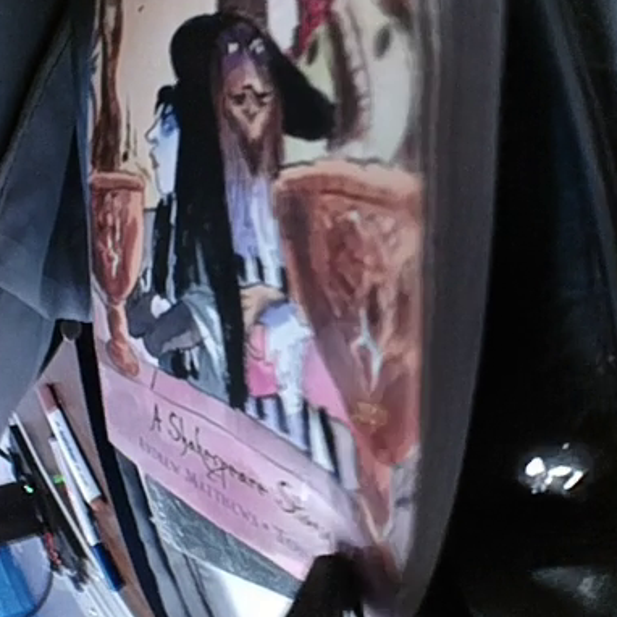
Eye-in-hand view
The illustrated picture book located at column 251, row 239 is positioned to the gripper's left.
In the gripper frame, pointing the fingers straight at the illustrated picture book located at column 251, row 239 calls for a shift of 2.3 cm to the left and 5.6 cm up.
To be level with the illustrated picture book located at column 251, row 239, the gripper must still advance 2.6 cm.
